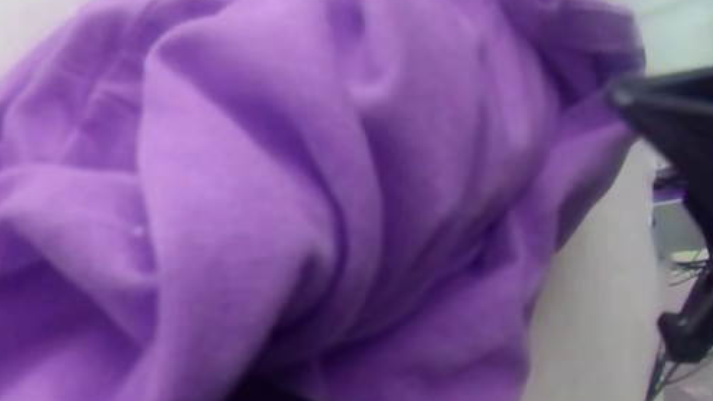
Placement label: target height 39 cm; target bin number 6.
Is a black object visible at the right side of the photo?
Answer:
Yes, a black object is visible at the right side.
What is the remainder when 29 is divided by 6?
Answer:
Five
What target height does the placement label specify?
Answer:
39 cm
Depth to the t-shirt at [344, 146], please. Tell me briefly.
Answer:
Around 3.1 inches.
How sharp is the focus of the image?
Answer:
Soft and somewhat blurry
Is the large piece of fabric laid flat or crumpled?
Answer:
Crumpled
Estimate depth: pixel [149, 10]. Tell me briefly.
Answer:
Estimated at 3.4 inches.
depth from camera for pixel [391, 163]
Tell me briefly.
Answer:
Roughly 3.6 inches.
